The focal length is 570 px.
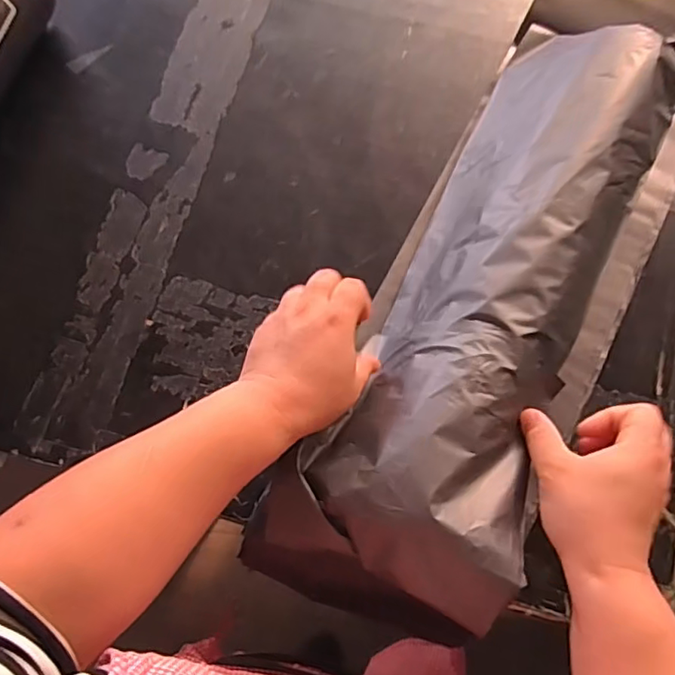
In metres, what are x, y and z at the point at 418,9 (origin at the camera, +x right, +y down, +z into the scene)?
(0.082, -0.348, 0.700)

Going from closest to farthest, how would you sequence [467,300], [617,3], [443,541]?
[443,541] → [467,300] → [617,3]

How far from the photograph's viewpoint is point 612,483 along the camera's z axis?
0.353 m

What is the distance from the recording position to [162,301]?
0.551 meters

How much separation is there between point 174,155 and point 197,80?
9.6 cm

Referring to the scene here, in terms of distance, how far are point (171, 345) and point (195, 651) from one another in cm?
29.5

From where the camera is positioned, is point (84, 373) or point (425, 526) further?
point (84, 373)

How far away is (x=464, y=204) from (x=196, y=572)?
3.341 feet

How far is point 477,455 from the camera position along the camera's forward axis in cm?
40.1

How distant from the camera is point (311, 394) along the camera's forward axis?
37.6 centimetres

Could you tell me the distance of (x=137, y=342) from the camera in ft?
1.746

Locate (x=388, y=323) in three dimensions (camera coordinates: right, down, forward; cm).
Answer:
(4.2, -0.6, 52.7)

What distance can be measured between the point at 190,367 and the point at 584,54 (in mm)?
454

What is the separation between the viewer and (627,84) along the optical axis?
0.532 metres

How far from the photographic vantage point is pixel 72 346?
0.525m

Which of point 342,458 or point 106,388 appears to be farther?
point 106,388

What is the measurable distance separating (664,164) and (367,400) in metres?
0.403

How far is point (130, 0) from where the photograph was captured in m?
0.690

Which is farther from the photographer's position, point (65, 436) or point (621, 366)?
point (621, 366)

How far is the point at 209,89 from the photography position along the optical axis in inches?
25.53

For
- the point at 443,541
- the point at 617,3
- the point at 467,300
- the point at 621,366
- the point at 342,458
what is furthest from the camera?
the point at 617,3

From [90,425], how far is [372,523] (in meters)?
0.279

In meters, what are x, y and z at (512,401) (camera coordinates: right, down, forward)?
(0.124, 0.051, 0.422)
